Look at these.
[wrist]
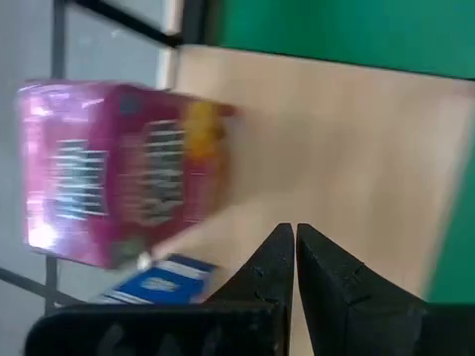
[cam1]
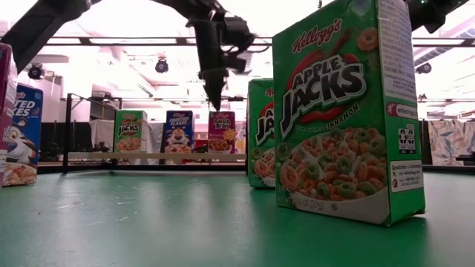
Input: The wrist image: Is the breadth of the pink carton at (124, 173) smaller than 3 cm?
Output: No.
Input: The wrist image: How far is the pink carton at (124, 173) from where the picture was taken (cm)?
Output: 12 cm.
